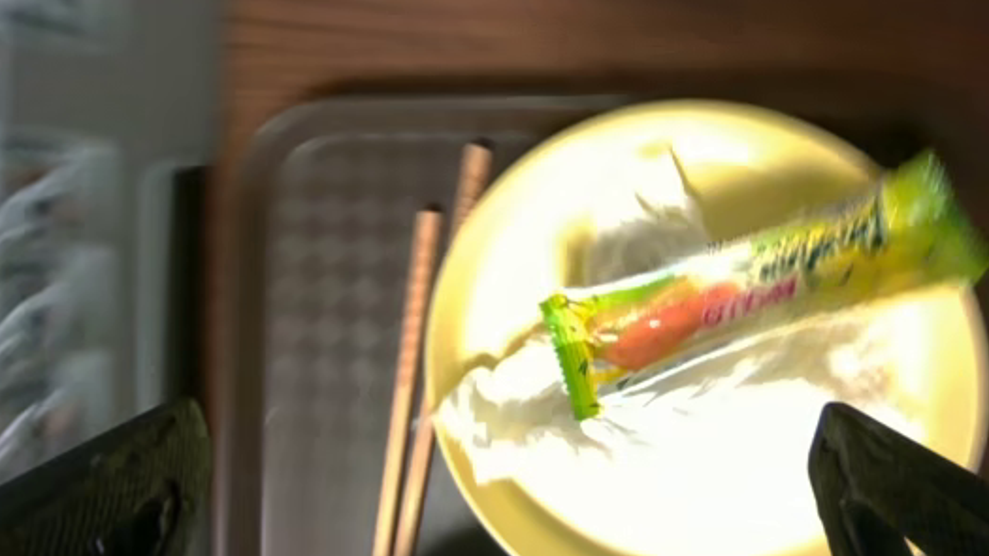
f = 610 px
**Rotating the image by a full turn, which half holds the plate at (767, 166), left or right?**
right

**If you pull the plate at (767, 166) toward the centre of the photo, on which side of it are you, right or left?**
left

